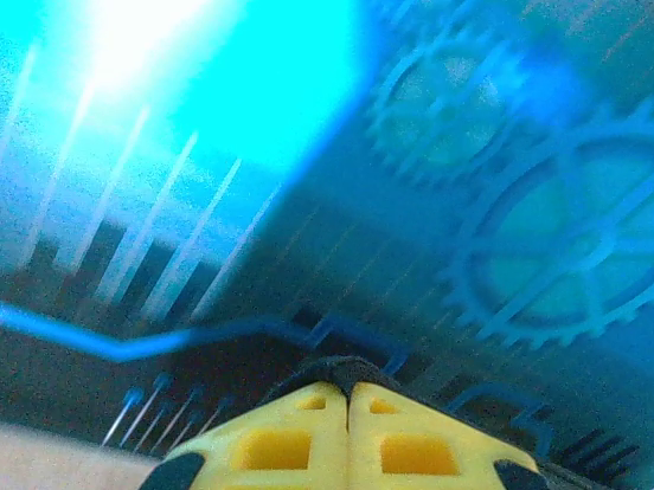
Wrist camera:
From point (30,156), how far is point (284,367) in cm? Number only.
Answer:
30.7
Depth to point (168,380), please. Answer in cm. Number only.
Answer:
49.9
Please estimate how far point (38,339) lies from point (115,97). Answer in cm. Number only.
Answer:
26.6
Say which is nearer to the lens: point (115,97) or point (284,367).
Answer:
point (115,97)
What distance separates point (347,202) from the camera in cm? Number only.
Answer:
38.8
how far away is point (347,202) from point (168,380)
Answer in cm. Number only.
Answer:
28.3
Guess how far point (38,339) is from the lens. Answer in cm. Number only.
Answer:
45.0
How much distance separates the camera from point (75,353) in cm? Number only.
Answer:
46.5
